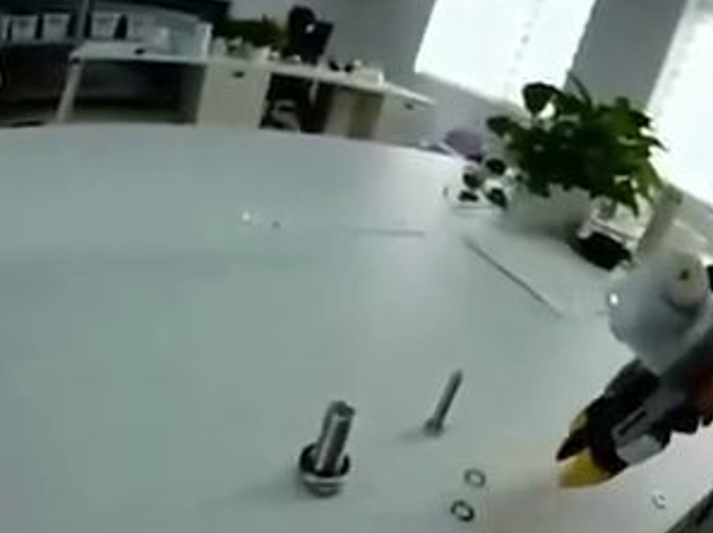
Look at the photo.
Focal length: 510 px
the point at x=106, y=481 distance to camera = 28.2 cm.
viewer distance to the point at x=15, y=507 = 24.0 cm.
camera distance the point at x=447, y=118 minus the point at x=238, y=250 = 355.5 cm.
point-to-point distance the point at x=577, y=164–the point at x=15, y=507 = 111.2 cm.
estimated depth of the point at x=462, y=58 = 407.4 cm.
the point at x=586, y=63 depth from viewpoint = 298.2 cm.
